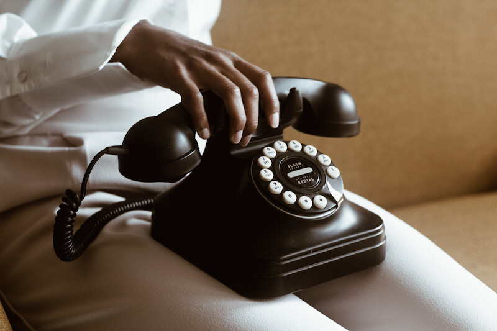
### Please tell me the depth of the telephone base as seen from the camera.
Around 68.5 centimeters

### What's the z-distance of the phone dial plate from the camera?
Around 73.1 centimeters

### What's the range from the camera to the vintage telephone located at x=245, y=196?
Around 71.7 centimeters

